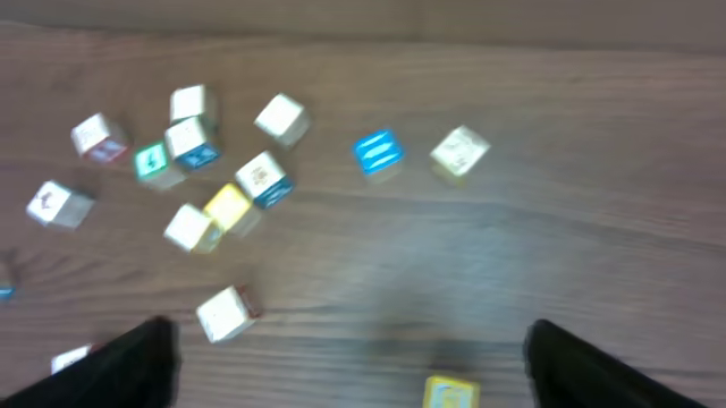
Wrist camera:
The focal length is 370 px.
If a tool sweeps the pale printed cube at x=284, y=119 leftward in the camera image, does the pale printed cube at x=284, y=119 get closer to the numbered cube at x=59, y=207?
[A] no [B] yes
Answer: [B]
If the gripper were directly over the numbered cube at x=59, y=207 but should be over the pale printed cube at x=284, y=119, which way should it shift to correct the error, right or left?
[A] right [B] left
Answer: [A]
